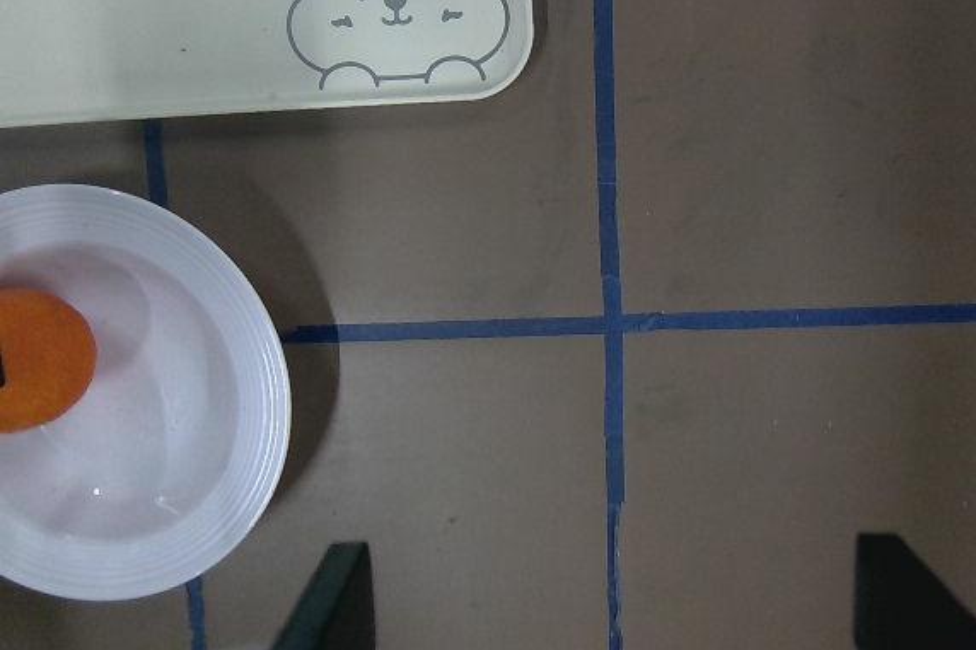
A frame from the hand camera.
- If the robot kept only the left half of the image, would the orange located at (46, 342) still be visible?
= yes
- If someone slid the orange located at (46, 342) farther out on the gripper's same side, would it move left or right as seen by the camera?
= left
